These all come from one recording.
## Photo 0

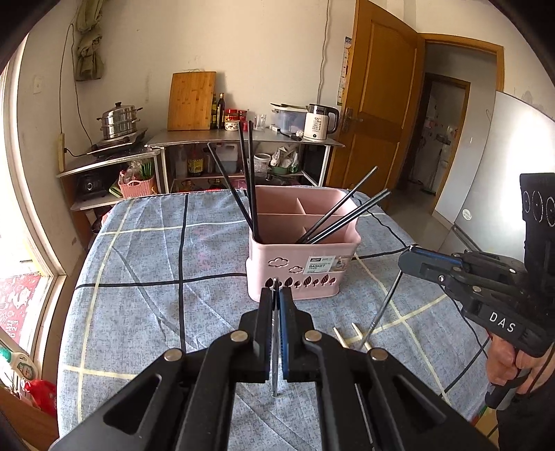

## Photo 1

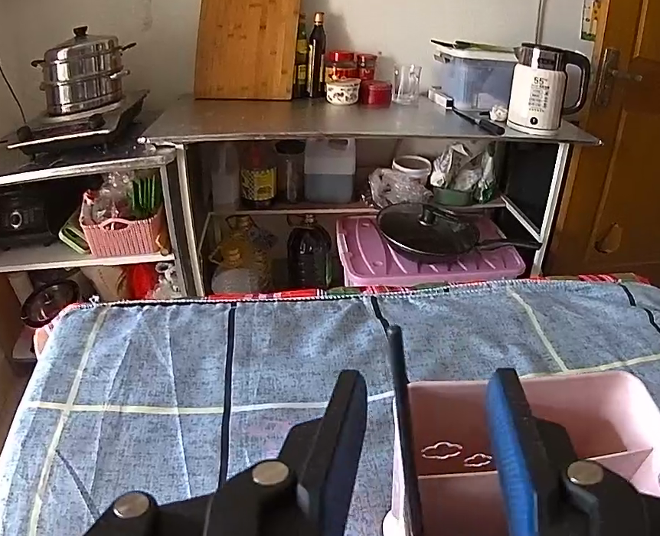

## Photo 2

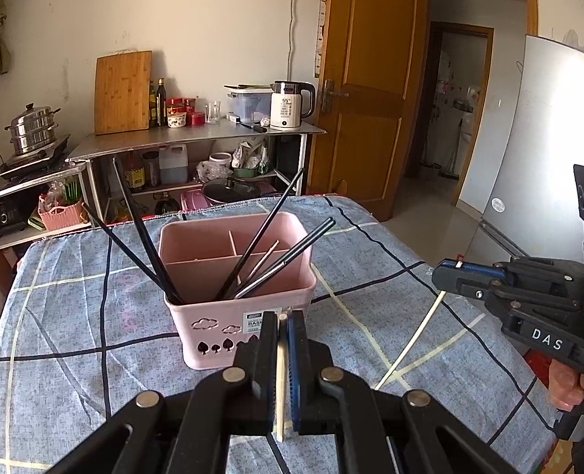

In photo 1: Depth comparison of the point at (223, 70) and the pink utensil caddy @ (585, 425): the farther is the point at (223, 70).
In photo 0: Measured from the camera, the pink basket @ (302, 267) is 28 centimetres away.
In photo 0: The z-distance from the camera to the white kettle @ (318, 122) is 113 centimetres.
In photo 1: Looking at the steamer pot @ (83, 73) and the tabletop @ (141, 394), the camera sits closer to the tabletop.
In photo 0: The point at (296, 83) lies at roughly 131 centimetres from the camera.
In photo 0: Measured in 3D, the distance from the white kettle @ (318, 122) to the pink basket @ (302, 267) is 115 centimetres.
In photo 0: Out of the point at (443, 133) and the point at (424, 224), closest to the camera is the point at (424, 224).
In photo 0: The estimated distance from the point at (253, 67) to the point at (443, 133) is 353 centimetres.
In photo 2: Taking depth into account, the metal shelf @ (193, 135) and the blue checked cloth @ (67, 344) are 105 centimetres apart.
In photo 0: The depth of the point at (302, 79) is 130 centimetres.
